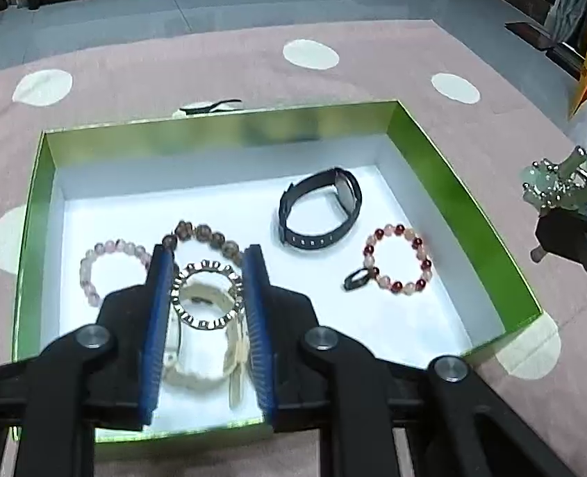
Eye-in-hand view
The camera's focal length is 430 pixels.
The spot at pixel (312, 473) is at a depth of 8.8in.
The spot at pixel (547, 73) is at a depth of 65.3in.
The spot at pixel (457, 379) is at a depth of 3.1in.
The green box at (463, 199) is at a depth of 11.0in.
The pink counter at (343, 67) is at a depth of 19.4in.
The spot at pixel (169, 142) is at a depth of 11.4in.
